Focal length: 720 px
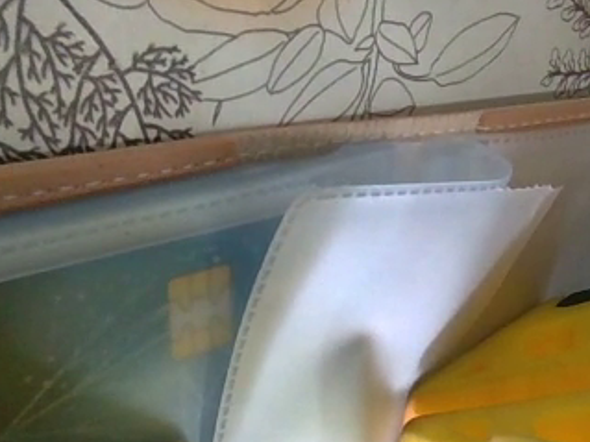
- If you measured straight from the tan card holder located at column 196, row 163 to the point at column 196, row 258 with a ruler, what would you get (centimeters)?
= 1.2
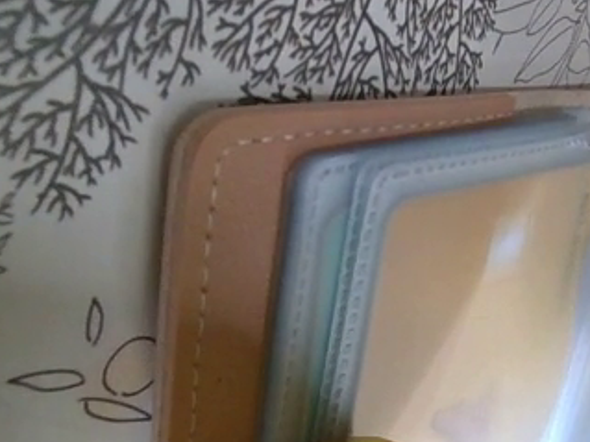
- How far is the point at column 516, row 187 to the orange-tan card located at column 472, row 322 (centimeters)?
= 2.4
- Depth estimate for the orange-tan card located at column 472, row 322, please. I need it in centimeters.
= 11.9
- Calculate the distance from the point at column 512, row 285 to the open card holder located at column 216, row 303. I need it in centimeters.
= 6.7
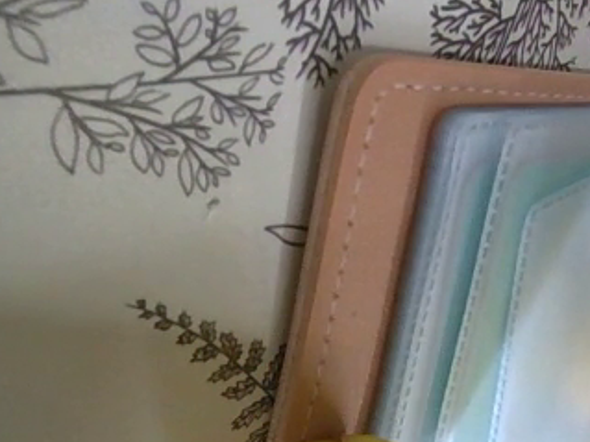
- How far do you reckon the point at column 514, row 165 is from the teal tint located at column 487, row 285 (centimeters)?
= 1.7
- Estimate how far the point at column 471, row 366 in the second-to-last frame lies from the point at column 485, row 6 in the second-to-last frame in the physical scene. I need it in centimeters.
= 6.1
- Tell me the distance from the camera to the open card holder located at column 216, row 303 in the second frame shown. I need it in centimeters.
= 7.8
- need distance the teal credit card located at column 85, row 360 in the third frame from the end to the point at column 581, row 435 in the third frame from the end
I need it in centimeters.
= 6.8
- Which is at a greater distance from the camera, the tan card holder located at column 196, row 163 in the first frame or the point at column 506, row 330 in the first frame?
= point at column 506, row 330 in the first frame
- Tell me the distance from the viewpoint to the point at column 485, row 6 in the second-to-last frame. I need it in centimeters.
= 9.8
